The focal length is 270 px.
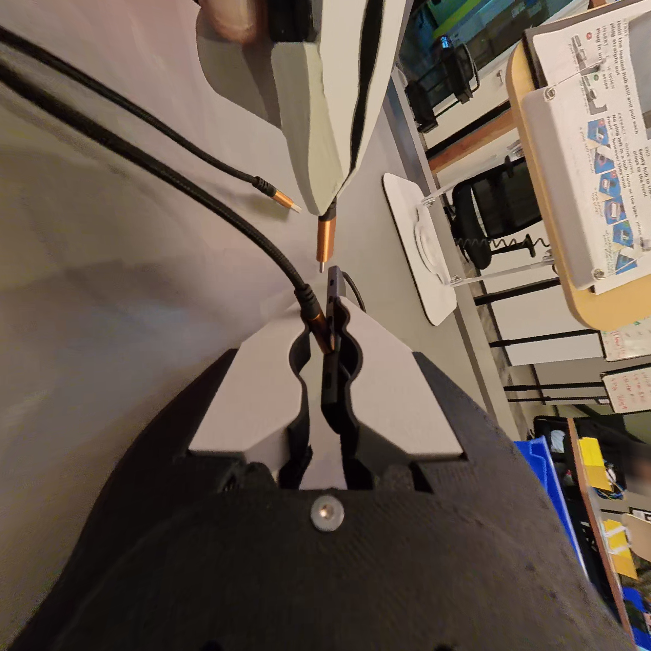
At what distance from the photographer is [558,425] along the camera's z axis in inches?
101.85

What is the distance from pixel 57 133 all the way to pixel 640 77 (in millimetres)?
525

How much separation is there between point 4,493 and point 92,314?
2.42 inches

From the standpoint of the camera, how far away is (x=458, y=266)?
1.928 ft

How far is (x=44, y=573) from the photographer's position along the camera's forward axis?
86 millimetres

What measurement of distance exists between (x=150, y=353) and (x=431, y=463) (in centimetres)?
11.9

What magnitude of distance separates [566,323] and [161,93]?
191.70 inches

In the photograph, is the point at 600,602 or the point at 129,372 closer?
the point at 600,602

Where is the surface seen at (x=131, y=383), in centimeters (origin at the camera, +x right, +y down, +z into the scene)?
(-8.1, 2.4, 11.4)

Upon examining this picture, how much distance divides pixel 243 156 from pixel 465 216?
1.874 metres

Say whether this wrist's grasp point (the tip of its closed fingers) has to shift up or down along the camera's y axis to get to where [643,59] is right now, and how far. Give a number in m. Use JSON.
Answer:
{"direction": "up", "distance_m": 0.272}

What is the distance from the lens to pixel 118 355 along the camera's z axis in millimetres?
112

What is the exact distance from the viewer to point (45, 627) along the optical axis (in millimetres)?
40

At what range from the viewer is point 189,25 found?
17.9 centimetres

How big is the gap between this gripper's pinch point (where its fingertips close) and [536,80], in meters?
0.355

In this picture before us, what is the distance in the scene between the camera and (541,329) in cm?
390.8

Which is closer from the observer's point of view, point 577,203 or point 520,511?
point 520,511

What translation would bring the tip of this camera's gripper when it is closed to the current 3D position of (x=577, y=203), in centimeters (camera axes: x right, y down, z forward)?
(26.0, -11.0, 12.9)

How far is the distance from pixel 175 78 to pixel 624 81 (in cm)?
45.1

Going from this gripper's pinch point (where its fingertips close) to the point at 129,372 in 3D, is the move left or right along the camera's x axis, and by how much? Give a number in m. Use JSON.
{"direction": "left", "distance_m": 0.082}

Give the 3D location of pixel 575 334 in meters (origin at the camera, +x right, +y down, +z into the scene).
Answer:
(1.195, 0.043, 1.303)

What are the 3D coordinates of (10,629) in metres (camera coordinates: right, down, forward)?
(-0.091, 0.088, 0.079)

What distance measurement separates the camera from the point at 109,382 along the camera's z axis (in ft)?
0.356

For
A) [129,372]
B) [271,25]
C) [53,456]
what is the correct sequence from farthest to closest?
[129,372] → [53,456] → [271,25]

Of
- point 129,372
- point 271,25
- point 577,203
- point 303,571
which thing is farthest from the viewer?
point 577,203

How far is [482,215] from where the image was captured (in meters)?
1.986

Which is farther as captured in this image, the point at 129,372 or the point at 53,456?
the point at 129,372
